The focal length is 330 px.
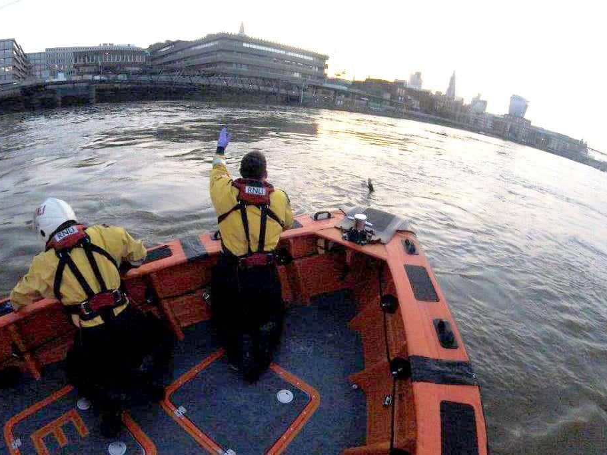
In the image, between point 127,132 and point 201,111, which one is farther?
point 201,111

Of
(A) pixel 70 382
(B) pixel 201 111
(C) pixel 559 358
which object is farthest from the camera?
(B) pixel 201 111

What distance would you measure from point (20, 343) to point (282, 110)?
48164 millimetres

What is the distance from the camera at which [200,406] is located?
3.06 meters

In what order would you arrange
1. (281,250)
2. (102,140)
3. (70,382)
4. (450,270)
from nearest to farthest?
(70,382) → (281,250) → (450,270) → (102,140)

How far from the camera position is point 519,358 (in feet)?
17.7

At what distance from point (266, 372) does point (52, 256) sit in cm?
224

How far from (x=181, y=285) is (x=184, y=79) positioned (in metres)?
58.8

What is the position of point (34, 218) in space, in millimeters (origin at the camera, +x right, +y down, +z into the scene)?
(-2066, -68, 2439)

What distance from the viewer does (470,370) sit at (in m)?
2.61

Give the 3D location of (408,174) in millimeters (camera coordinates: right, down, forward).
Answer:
(5536, -2826, 17541)

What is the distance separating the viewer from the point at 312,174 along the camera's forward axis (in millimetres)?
14392

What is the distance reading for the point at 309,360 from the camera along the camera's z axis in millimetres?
3674

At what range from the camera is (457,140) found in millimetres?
47730

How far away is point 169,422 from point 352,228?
117 inches

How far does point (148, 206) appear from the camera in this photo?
8.99 meters

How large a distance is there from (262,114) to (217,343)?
38.5 m

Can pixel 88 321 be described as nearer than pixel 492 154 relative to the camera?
Yes

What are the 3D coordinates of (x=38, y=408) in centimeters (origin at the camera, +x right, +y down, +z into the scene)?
(-243, 166, 291)

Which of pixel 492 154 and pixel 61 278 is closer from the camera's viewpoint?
pixel 61 278

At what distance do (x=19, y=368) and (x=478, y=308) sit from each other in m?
7.12

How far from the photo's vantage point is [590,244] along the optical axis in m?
12.1

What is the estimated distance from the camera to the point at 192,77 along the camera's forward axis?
56.6 m
